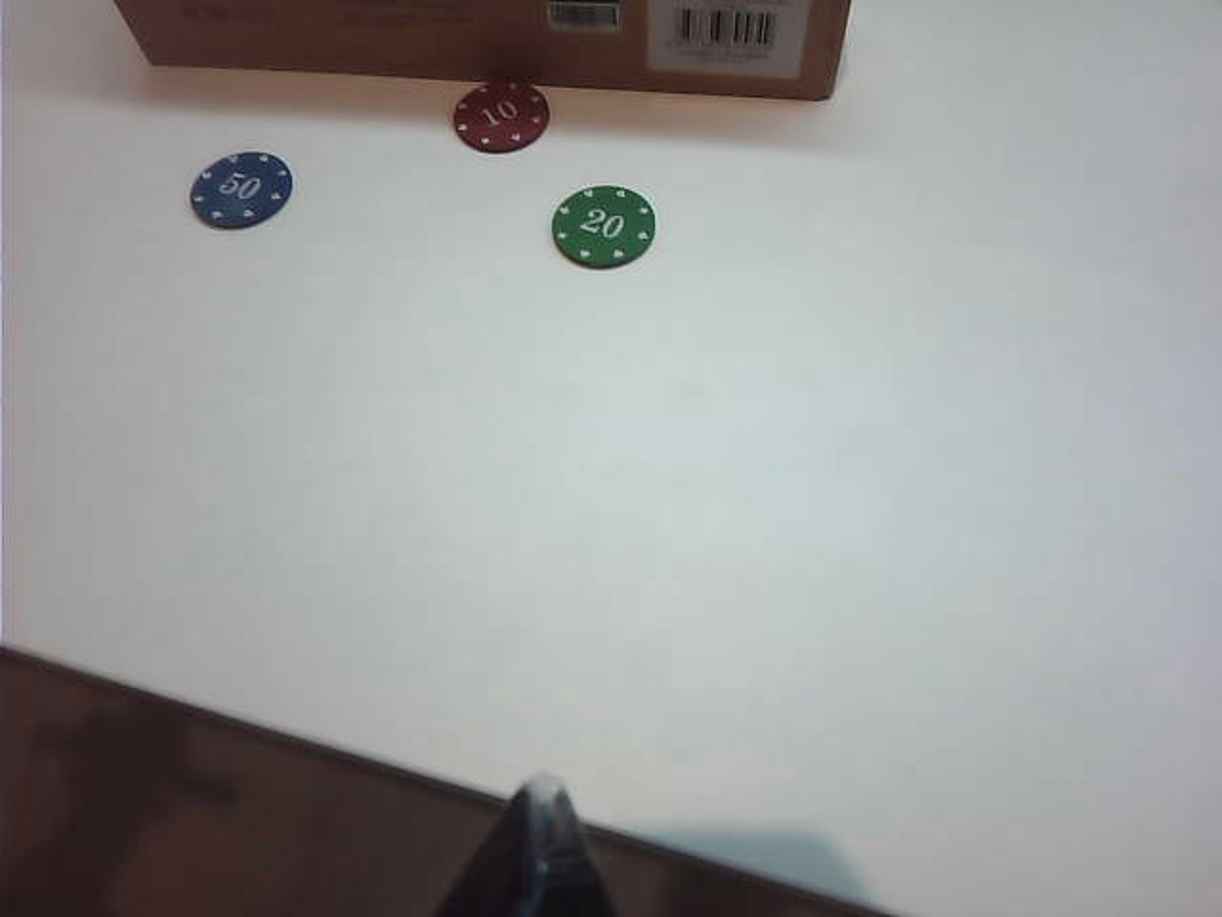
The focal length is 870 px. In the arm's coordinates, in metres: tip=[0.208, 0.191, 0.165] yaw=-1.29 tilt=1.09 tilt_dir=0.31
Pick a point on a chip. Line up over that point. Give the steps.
Chip: at (604, 224)
Going straight down, the gripper lands at: (620, 896)
Offset right in the image ≈ -0.011 m
Offset up in the image ≈ 0.223 m
Image right, in the arm's axes = (cos(yaw), sin(yaw)) = (cos(-1.29), sin(-1.29)) = (0.277, -0.961)
Image up, in the arm's axes = (-sin(yaw), cos(yaw)) = (0.961, 0.277)
Move = offset right × image right + offset up × image up = -0.011 × (0.277, -0.961) + 0.223 × (0.961, 0.277) = (0.211, 0.072) m
Goal = tip + move = (0.208, 0.191) + (0.211, 0.072) = (0.419, 0.263) m
Length of the move = √(0.211² + 0.072²) = 0.223 m
Lined up already (within 0.02 m)? 0.223 ≥ 0.02, so no
